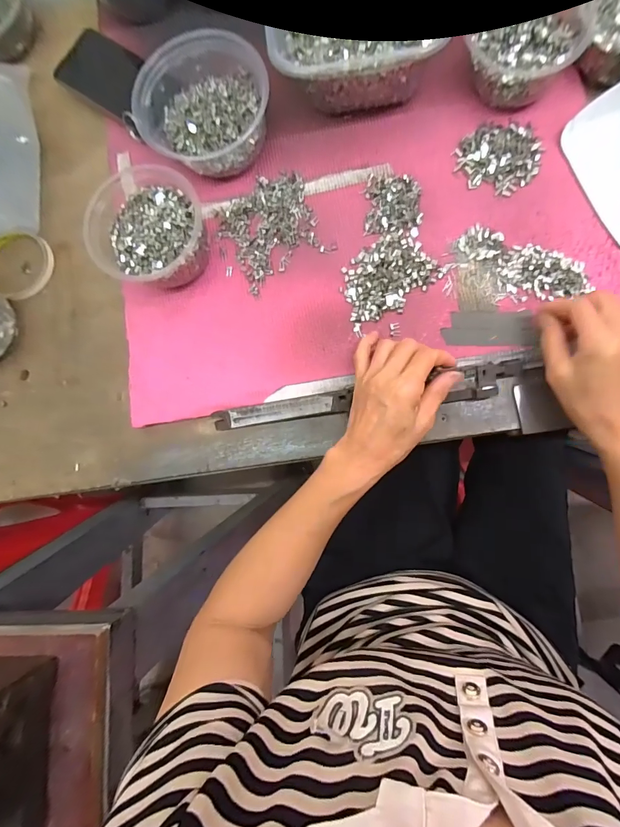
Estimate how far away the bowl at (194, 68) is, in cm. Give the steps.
Edge pixels: (202, 28), (202, 176)
Physical span ≈ 15.4 cm
Span in pixels = 176 - 28 = 148 px
Focal length ≈ 380 px
Distance from the camera = focal length × physical span / span in pixels = 380 × 15.4 / 148 = 39.5 cm
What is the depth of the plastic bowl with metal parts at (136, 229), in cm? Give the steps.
Edge pixels: (82, 228), (206, 229)
Physical span ≈ 12.8 cm
Span in pixels = √((206 - 82)² + (229 - 228)²) = 124 px
Distance from the camera = focal length × physical span / span in pixels = 380 × 12.8 / 124 = 39.2 cm
